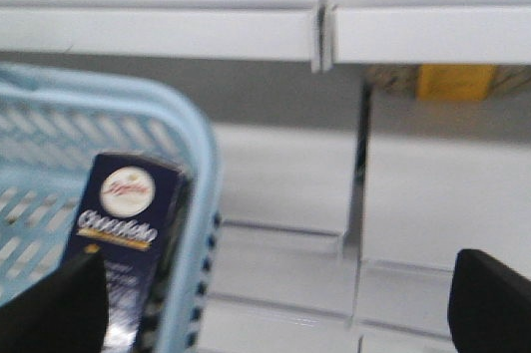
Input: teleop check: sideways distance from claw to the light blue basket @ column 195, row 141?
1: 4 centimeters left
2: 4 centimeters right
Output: 1: 4 centimeters left
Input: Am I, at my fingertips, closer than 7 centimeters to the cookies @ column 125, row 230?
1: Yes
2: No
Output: 2: No
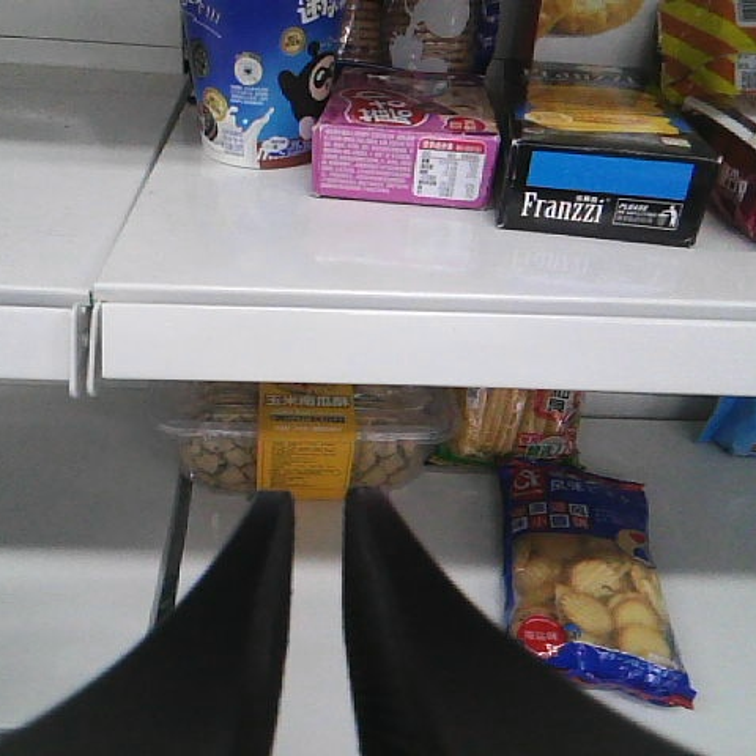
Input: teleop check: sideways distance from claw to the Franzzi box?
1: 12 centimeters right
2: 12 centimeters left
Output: 1: 12 centimeters right
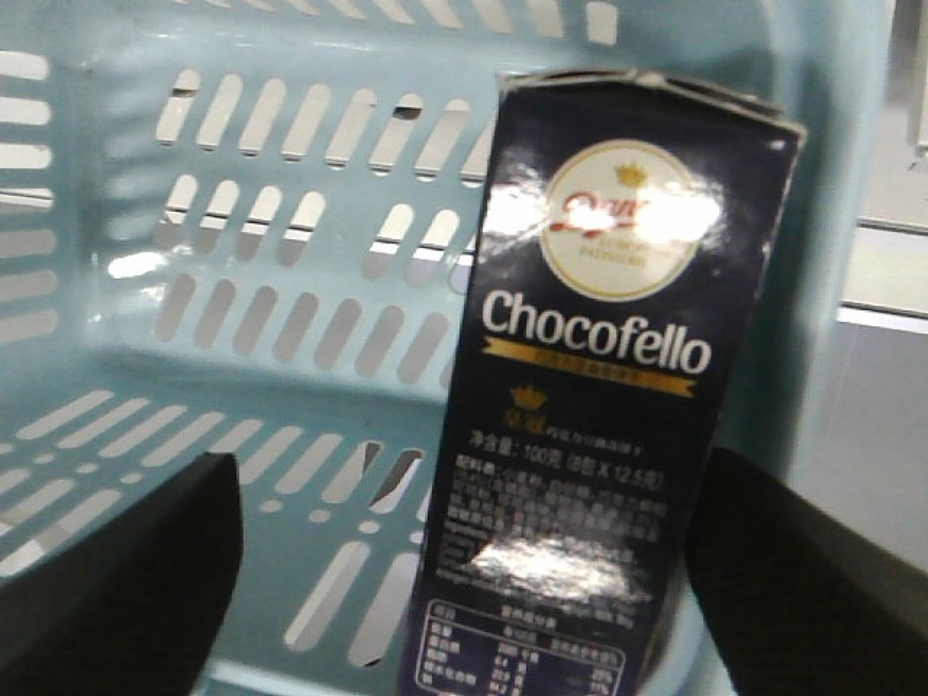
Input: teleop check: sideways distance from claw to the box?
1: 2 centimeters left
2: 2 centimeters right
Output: 2: 2 centimeters right
